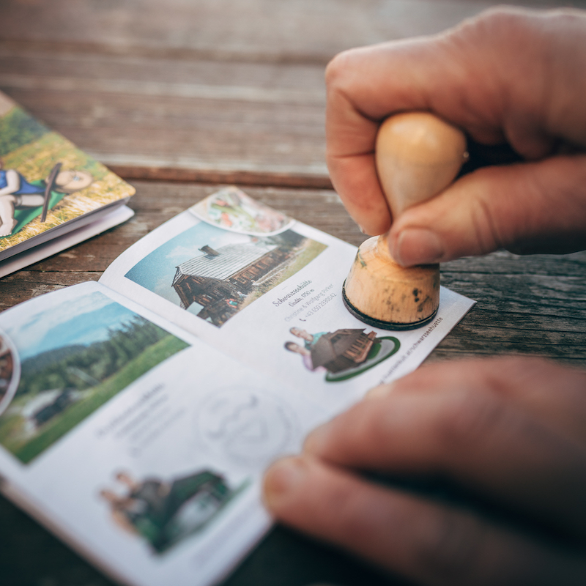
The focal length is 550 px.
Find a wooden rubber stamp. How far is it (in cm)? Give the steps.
Pixel: (403, 187)
Endpoints: (382, 327), (426, 113)
Span in the image = √((426 - 382)² + (327 - 113)²) = 218 px
Physical span ≈ 8.0 cm
Depth = focal length × physical span / span in the image = 550 × 8.0 / 218 = 20.2 cm
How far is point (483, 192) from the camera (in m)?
0.190
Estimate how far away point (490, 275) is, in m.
0.254
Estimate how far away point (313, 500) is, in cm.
15.9
